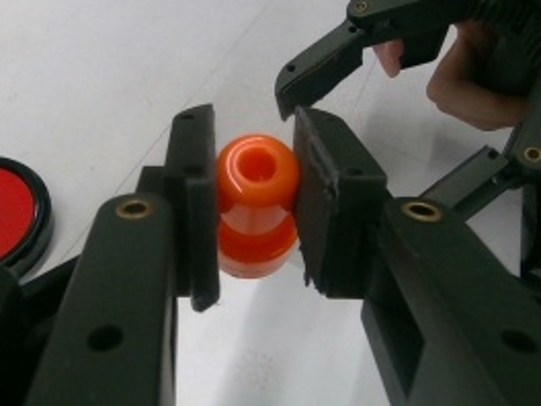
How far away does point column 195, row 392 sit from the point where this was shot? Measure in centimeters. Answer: 17.1cm
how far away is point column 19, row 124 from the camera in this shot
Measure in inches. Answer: 8.9in
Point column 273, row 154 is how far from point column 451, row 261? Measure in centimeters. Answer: 4.9cm
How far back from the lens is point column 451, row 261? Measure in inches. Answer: 2.7in
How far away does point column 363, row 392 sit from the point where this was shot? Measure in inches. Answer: 7.4in
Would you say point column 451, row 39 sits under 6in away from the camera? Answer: Nope
